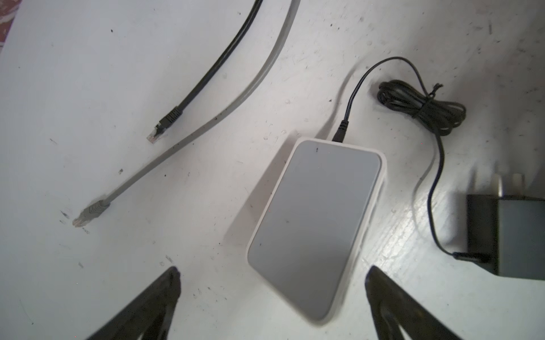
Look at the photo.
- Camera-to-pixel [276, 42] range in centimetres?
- 18.5 cm.
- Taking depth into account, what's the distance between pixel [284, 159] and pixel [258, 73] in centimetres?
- 8.3 cm.
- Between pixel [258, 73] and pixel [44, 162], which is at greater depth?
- Pixel [44, 162].
